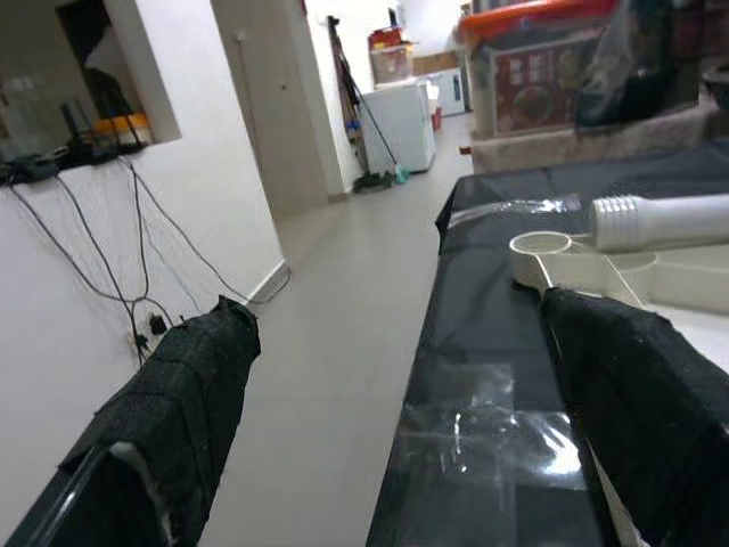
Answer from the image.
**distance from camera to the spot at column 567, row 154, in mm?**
around 1040 mm

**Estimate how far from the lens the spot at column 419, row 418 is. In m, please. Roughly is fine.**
around 0.28 m

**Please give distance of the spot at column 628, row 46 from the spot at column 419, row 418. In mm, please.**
around 1019 mm

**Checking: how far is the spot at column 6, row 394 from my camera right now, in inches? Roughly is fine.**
around 37 in

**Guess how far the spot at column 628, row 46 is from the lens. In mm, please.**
around 957 mm

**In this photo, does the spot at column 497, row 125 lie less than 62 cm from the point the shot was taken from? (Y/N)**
N

